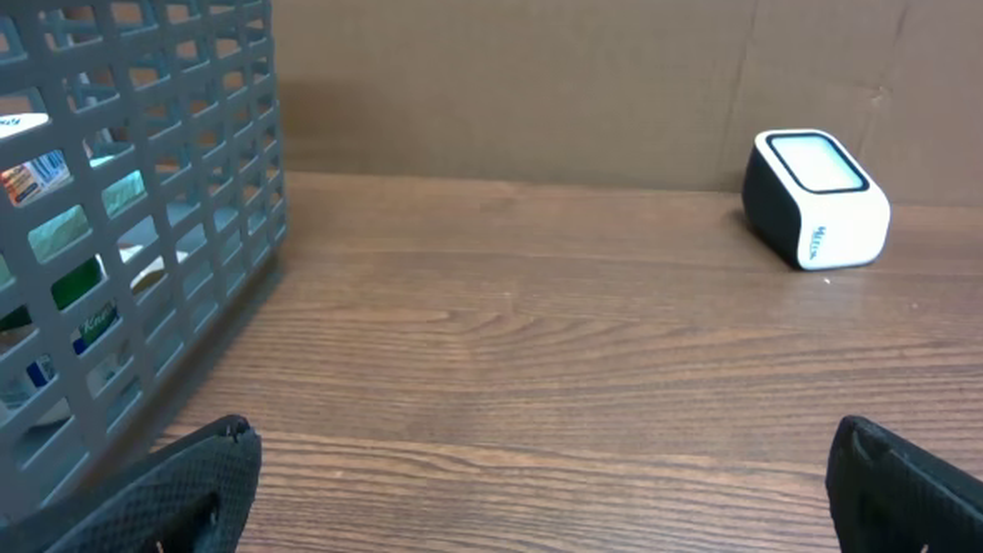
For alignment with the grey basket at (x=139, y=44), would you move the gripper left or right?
left
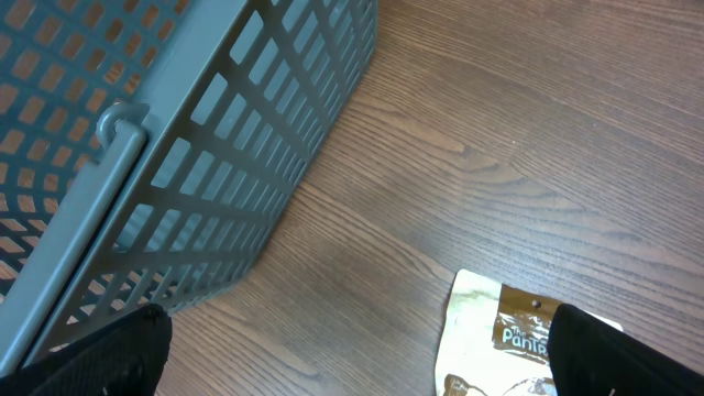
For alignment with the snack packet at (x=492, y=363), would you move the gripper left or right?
right
